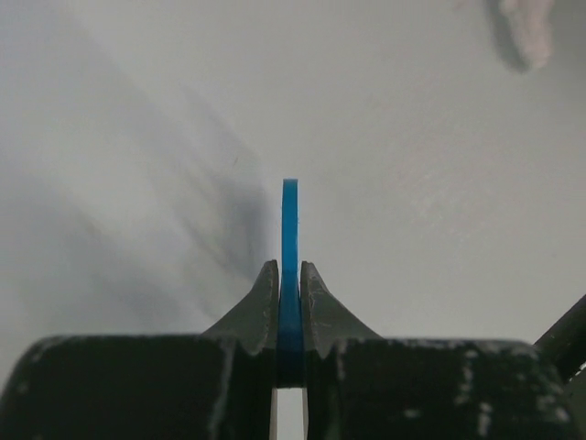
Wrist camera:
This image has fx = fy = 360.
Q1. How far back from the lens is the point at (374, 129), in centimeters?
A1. 28.3

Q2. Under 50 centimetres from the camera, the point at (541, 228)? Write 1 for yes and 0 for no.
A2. 1

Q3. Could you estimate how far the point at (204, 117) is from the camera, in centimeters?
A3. 27.4

